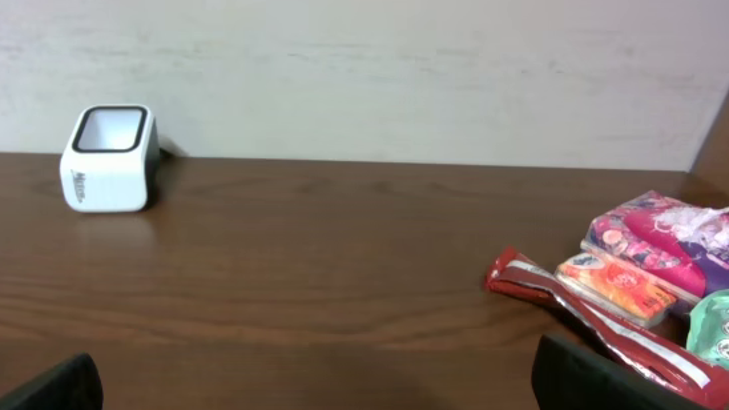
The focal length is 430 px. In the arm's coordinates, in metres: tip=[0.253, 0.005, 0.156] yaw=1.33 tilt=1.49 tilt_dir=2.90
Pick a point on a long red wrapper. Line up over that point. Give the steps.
Long red wrapper: at (519, 280)
Spot straight below the gripper: below the image
Offset right in the image ≈ 0.183 m
Offset up in the image ≈ 0.227 m
Image right, in the arm's axes = (cos(yaw), sin(yaw)) = (cos(1.33), sin(1.33)) = (0.238, 0.971)
Image up, in the arm's axes = (-sin(yaw), cos(yaw)) = (-0.971, 0.238)
Move = offset right * image right + offset up * image up = 0.183 * (0.238, 0.971) + 0.227 * (-0.971, 0.238) = (-0.177, 0.232) m
Goal = tip + move = (0.253, 0.005) + (-0.177, 0.232) = (0.076, 0.237) m
Distance to move = sqrt((-0.177)^2 + 0.232^2) = 0.292 m
Lined up before the move (within 0.02 m)? 0.292 >= 0.02, so no
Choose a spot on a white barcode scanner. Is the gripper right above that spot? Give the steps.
White barcode scanner: at (112, 153)
Spot straight below the gripper: below the image
Offset right in the image ≈ -0.202 m
Offset up in the image ≈ 0.366 m
Image right, in the arm's axes = (cos(yaw), sin(yaw)) = (cos(1.33), sin(1.33)) = (0.238, 0.971)
Image up, in the arm's axes = (-sin(yaw), cos(yaw)) = (-0.971, 0.238)
Move = offset right * image right + offset up * image up = -0.202 * (0.238, 0.971) + 0.366 * (-0.971, 0.238) = (-0.403, -0.109) m
Goal = tip + move = (0.253, 0.005) + (-0.403, -0.109) = (-0.150, -0.104) m
Distance to move = sqrt((-0.403)^2 + (-0.109)^2) = 0.417 m
Lined up (within 0.02 m)? 0.417 >= 0.02, so no
